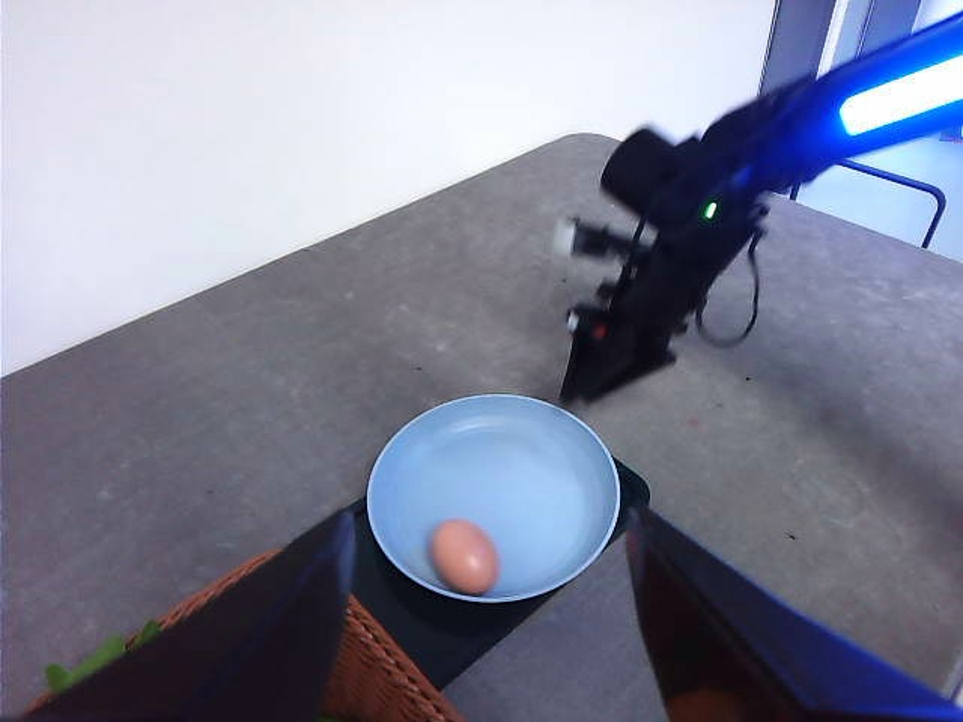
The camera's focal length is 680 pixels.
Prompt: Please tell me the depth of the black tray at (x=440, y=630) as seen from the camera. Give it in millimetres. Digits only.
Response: 488

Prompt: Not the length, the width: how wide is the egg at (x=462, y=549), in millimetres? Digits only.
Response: 46

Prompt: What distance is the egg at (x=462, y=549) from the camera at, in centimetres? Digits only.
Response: 50.6

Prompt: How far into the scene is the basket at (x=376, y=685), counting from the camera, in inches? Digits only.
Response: 16.4

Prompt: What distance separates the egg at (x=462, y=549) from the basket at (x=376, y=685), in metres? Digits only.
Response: 0.116

